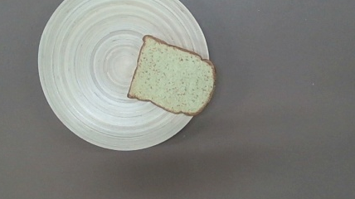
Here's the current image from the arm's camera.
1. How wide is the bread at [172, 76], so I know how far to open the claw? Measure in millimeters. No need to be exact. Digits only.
139
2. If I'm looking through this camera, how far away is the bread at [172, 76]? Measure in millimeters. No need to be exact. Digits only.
545
